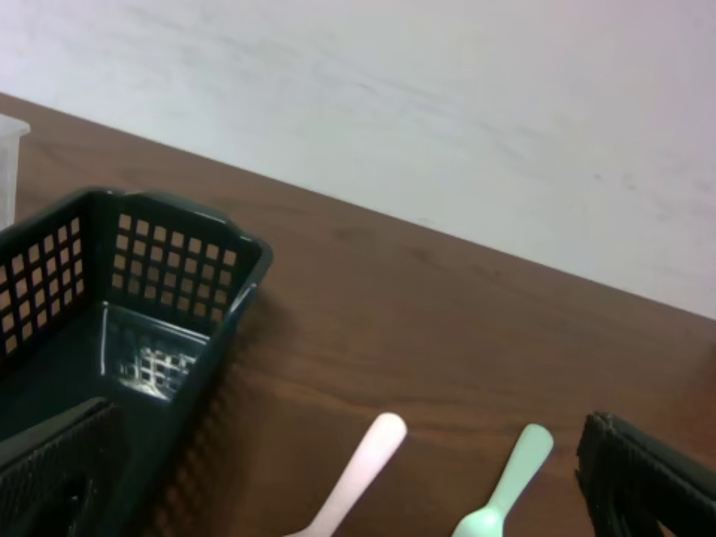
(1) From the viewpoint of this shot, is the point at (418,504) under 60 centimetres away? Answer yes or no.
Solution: Yes
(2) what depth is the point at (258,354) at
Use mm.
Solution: 351 millimetres
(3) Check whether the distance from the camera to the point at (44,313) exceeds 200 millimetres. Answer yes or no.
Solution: Yes
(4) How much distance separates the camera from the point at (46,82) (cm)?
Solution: 56.4 centimetres
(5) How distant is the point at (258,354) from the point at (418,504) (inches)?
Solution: 5.8 inches
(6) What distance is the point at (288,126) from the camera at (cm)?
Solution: 58.0 centimetres
